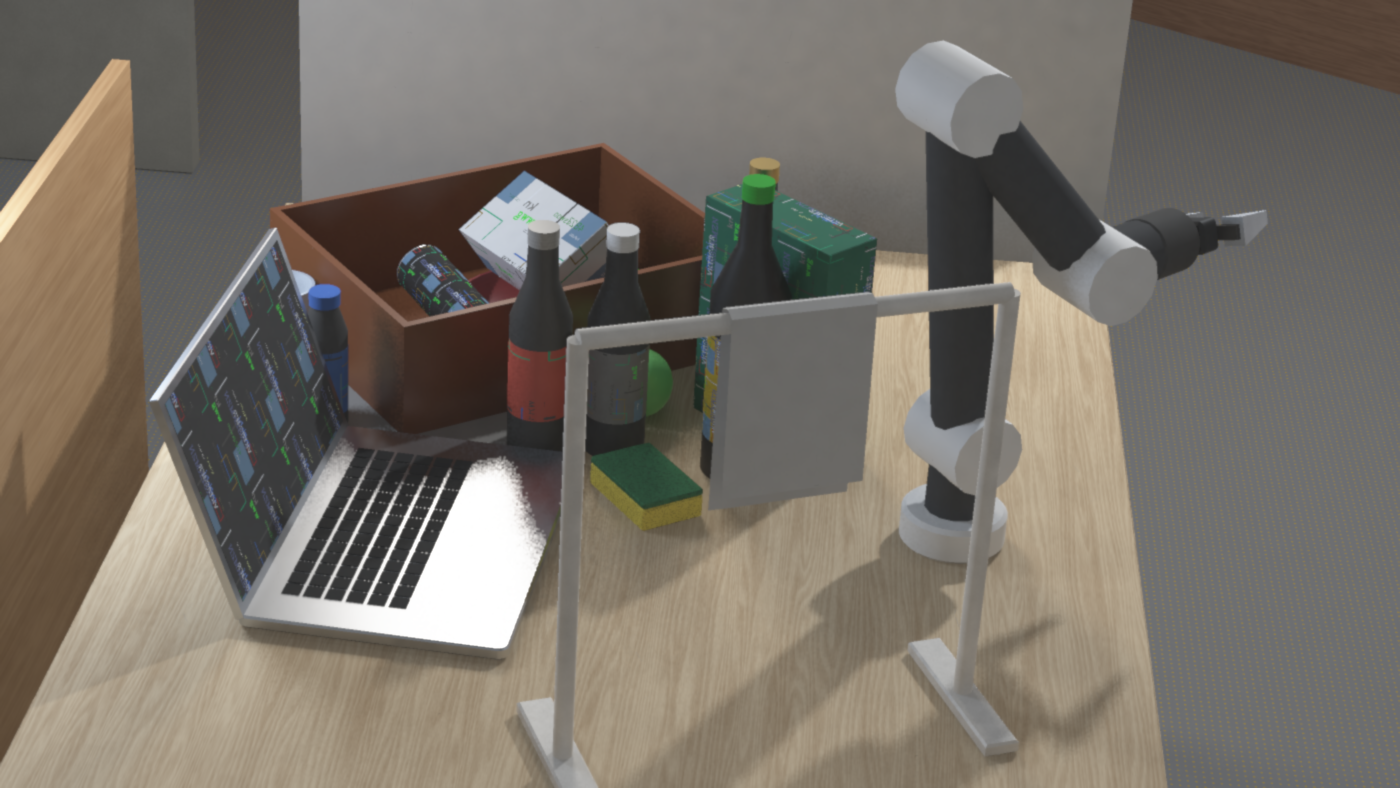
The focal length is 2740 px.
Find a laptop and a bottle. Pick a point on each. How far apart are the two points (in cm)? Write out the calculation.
Laptop: at (345, 492), depth ≈ 253.1 cm
Bottle: at (538, 346), depth ≈ 257.5 cm
Gap across the image ≈ 22.2 cm
Depth gap = 257.5 - 253.1 = 4.4 cm
Distance = sqrt(gap across the image^2 + depth gap^2) = sqrt(22.2^2 + 4.4^2) = 22.6 cm
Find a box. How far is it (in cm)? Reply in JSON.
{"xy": [509, 233], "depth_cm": 280.5}
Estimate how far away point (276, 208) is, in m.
2.817
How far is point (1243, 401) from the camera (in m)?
4.339
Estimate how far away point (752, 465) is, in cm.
210.8
